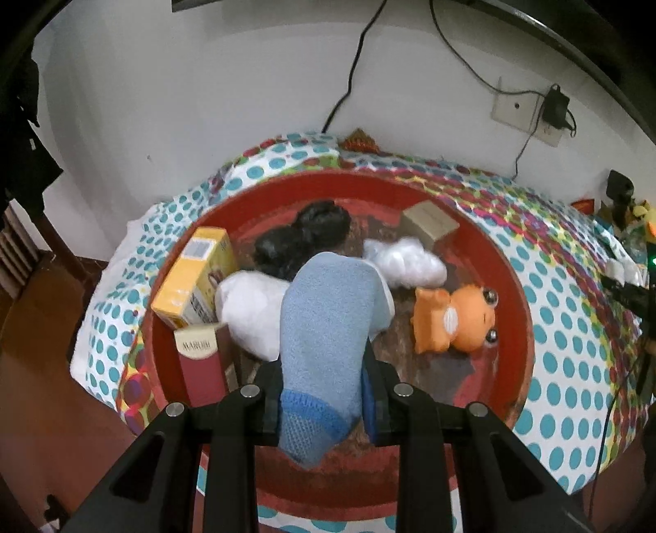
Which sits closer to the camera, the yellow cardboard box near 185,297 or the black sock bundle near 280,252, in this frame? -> The yellow cardboard box
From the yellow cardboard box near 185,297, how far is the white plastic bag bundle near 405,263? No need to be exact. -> Approx. 17 centimetres
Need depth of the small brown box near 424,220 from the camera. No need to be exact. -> Approx. 22 centimetres
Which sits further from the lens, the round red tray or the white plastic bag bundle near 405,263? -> The white plastic bag bundle
